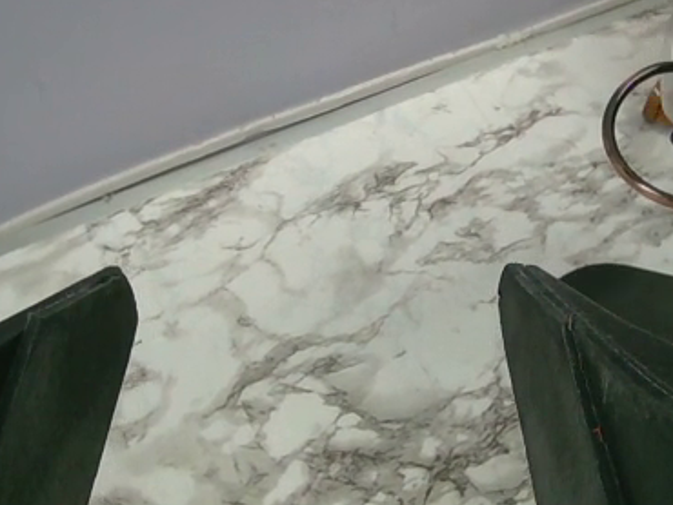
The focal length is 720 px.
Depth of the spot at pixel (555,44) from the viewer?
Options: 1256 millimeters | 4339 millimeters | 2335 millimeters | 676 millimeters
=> 676 millimeters
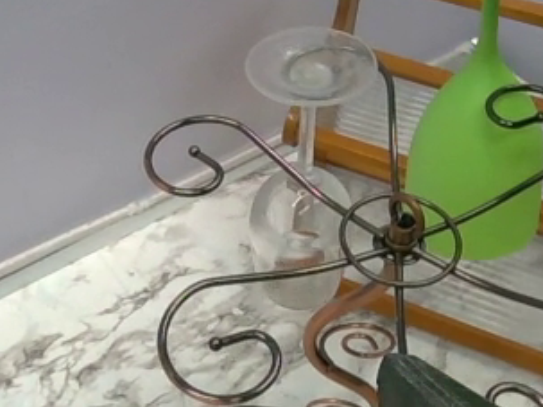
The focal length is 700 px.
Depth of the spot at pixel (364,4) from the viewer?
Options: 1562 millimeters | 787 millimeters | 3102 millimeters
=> 787 millimeters
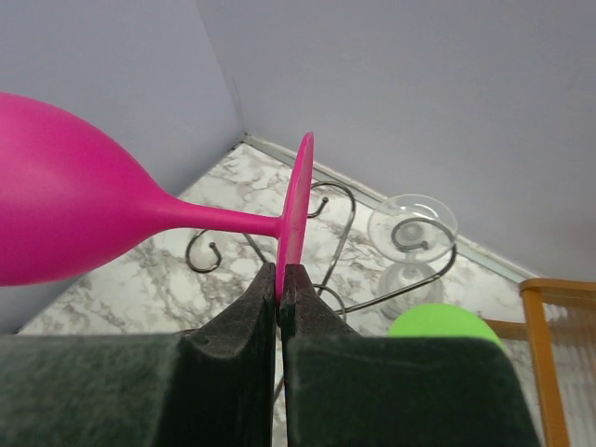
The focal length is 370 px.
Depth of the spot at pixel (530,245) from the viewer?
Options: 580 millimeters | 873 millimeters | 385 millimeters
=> 580 millimeters
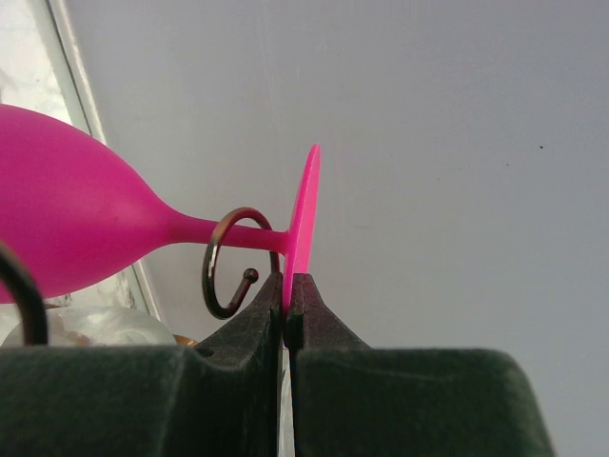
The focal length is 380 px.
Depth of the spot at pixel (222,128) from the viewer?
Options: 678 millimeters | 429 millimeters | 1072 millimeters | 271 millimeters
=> 429 millimeters
